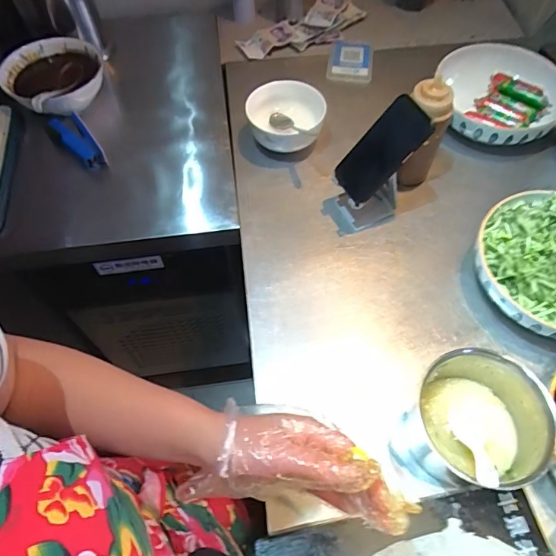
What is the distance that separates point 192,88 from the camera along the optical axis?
2.884 ft

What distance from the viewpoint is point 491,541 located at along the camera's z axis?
0.47 m

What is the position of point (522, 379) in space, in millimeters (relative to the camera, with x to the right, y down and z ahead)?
(272, 113, 507)

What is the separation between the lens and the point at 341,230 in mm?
704

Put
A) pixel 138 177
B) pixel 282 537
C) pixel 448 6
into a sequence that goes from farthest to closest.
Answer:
pixel 448 6
pixel 138 177
pixel 282 537

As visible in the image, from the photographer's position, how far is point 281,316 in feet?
2.06

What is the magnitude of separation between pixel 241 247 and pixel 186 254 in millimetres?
102

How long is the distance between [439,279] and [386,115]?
246 millimetres

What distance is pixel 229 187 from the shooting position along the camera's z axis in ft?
2.48

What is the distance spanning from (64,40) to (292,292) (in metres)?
0.63

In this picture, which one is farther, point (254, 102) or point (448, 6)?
point (448, 6)

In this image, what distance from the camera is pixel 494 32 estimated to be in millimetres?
1138

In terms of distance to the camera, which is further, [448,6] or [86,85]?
[448,6]

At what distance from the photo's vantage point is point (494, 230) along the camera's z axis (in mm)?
629

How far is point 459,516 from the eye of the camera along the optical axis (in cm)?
48.4

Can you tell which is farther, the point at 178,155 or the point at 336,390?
the point at 178,155

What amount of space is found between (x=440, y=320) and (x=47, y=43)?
83.1 cm

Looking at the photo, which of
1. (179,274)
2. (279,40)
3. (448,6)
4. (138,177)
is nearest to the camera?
(138,177)

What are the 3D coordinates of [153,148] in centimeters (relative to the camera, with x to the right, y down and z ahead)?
(-21.4, -22.2, 78.1)

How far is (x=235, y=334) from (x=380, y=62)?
2.110ft

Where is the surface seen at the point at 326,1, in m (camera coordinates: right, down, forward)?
(0.104, -0.587, 0.970)

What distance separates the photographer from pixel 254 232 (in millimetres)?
724

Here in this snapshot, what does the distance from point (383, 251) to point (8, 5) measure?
833 millimetres
